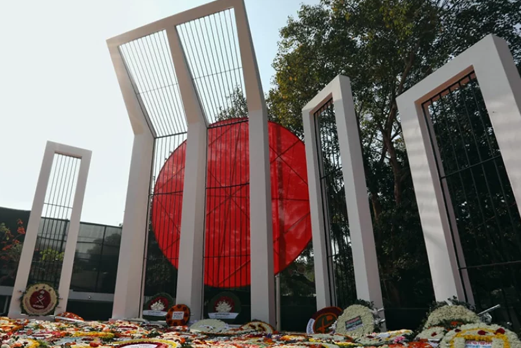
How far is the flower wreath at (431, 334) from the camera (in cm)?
471.1
